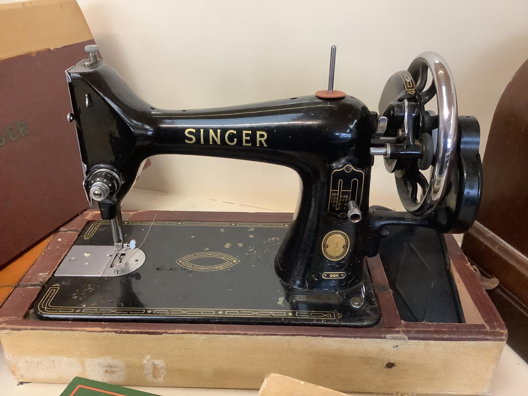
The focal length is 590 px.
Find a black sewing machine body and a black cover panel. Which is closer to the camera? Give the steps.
Black sewing machine body: at (318, 215), depth ~ 57.3 cm
Black cover panel: at (420, 275), depth ~ 65.2 cm
Depths: 57.3 < 65.2
Closer: black sewing machine body
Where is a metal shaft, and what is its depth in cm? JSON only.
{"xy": [331, 69], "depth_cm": 54.7}
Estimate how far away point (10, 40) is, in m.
0.668
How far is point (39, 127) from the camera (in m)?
0.694
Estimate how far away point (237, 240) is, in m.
0.665
